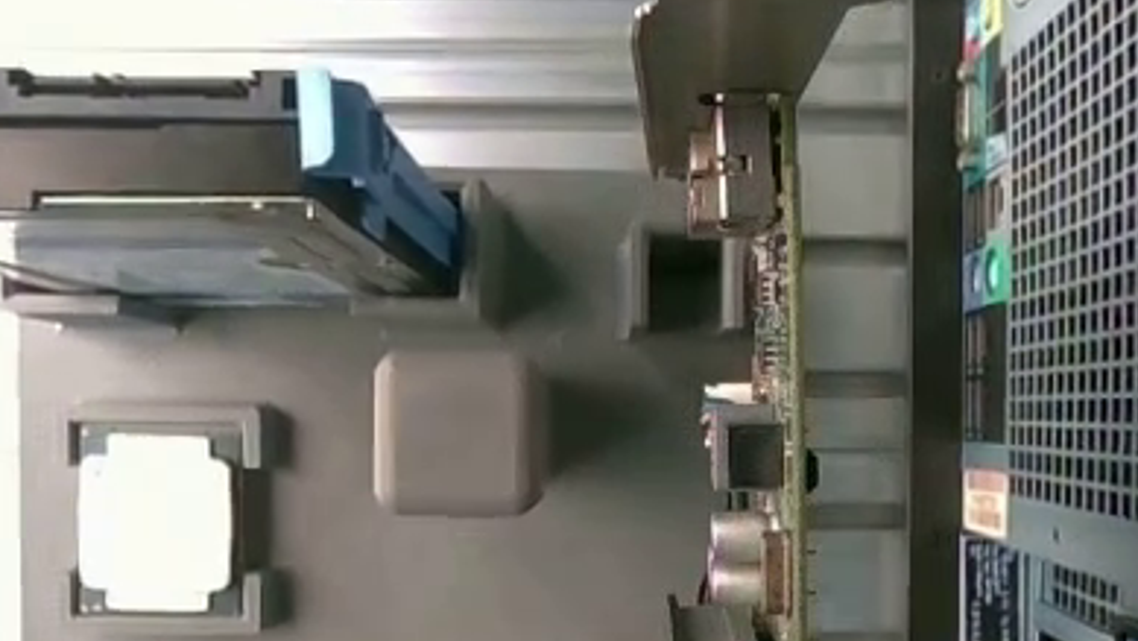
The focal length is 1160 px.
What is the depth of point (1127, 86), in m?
0.224
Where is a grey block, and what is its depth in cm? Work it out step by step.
Location: (463, 431)
Opposite edges: (375, 431), (548, 431)
Size in the image = 548 − 375 = 173 px
Real size ≈ 3.0 cm
Depth = focal length × real size ÷ size in the image = 1160 × 3.0 ÷ 173 = 20.1 cm
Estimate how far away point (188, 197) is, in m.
0.190
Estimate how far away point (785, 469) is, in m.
0.149
